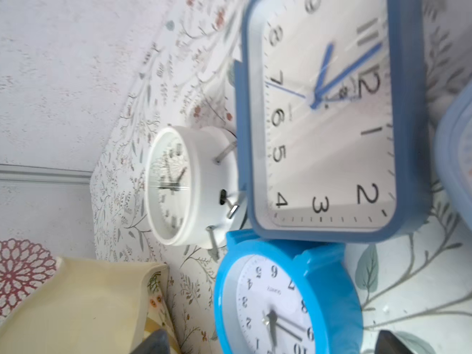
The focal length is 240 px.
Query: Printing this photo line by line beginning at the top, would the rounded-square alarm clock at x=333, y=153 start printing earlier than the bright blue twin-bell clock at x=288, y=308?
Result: yes
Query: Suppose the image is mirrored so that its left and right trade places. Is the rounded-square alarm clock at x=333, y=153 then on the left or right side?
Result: left
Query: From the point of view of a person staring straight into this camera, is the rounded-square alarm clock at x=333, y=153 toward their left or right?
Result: left
